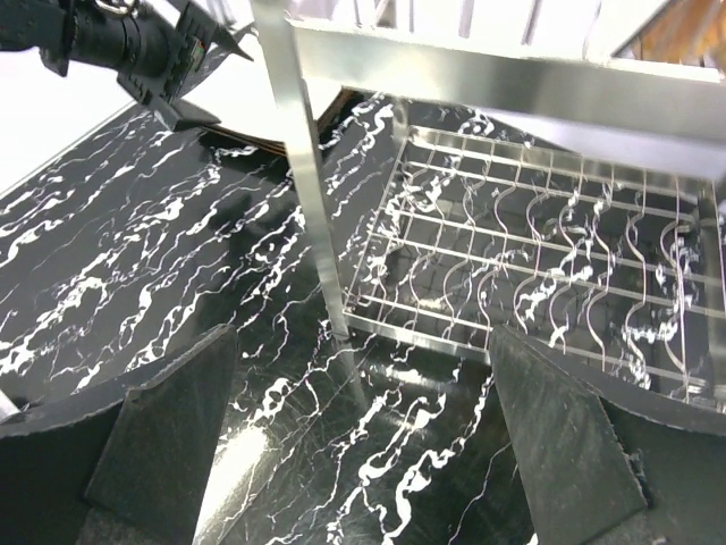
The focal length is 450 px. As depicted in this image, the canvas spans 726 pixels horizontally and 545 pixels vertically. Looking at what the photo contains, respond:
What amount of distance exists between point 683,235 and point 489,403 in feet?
1.13

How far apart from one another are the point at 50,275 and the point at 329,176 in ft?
1.30

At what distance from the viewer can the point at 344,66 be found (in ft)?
0.69

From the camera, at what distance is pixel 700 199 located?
0.52 m

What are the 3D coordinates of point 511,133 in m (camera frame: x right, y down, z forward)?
(0.217, -0.218, 0.670)

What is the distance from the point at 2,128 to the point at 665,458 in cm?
91.0

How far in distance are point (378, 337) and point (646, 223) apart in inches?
15.06

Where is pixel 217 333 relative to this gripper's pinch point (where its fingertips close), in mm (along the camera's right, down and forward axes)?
(-43, -3, -16)

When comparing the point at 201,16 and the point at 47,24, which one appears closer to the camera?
the point at 47,24

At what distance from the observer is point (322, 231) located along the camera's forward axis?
0.34 m

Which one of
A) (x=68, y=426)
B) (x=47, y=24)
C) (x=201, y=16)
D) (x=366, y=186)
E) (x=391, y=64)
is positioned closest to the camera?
(x=68, y=426)

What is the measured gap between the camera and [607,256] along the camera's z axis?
552mm

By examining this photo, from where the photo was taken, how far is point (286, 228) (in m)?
0.60

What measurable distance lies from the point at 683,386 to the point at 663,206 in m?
0.24

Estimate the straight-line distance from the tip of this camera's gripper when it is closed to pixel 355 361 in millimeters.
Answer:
359

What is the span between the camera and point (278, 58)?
0.22 metres

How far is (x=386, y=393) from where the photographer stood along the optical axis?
1.575ft

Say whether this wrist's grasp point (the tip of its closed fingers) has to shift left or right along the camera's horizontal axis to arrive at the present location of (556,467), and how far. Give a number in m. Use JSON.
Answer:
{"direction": "right", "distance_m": 0.044}

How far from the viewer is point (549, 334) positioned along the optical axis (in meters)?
0.50

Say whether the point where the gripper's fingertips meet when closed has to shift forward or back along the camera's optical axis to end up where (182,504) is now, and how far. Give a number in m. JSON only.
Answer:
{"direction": "back", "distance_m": 0.044}

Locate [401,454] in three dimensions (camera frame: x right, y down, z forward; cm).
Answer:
(3.4, 17.9, 44.8)

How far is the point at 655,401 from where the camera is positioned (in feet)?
0.27

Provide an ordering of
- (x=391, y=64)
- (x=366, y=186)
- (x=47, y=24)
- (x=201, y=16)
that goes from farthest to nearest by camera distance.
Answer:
1. (x=366, y=186)
2. (x=201, y=16)
3. (x=47, y=24)
4. (x=391, y=64)

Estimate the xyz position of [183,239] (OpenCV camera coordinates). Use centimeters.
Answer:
(-24.9, -5.2, 59.9)

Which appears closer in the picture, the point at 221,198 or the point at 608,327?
the point at 608,327

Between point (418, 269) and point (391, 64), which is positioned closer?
point (391, 64)

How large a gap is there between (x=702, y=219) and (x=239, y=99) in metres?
0.65
